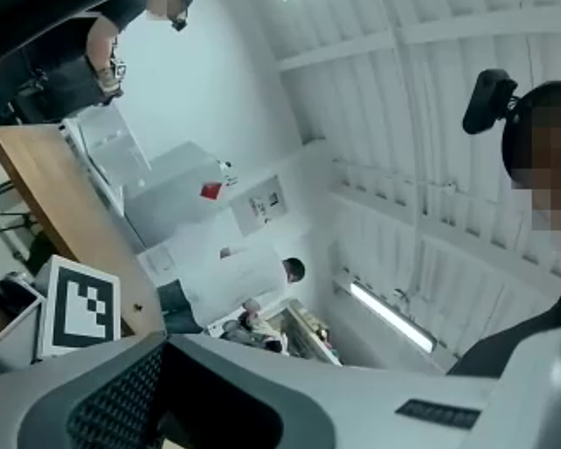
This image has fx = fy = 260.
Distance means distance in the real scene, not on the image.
[INFO] Euclidean distance the spot at pixel (350, 320) to the spot at pixel (229, 16): 13.4 ft
[INFO] Euclidean distance the spot at pixel (229, 14) to the spot at pixel (308, 86): 3.6 ft
[INFO] further back: the spot at pixel (271, 227) or the spot at pixel (350, 320): The spot at pixel (350, 320)
[INFO] the spot at pixel (308, 86) depth value: 8.9 ft
[INFO] how much farther the spot at pixel (229, 14) is than the spot at pixel (102, 286): 6.5 ft
[INFO] 3D distance between the spot at pixel (271, 227) and the spot at pixel (102, 286): 9.5 ft
